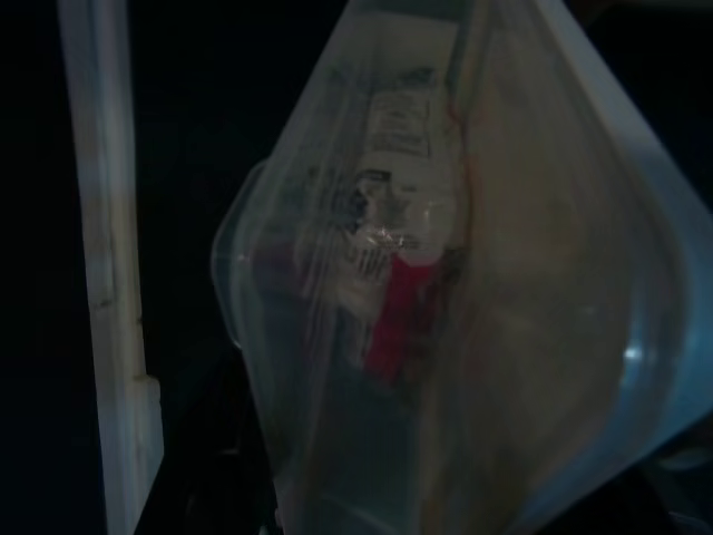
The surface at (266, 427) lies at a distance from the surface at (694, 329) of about nine centimetres.
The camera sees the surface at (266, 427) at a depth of eight centimetres.
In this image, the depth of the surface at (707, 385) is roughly nine centimetres.
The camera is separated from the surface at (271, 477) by eight centimetres.
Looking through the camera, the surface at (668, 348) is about ten centimetres away.
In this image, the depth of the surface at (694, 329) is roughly nine centimetres.
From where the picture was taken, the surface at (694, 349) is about nine centimetres away.
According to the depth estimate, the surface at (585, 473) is eight centimetres from the camera.
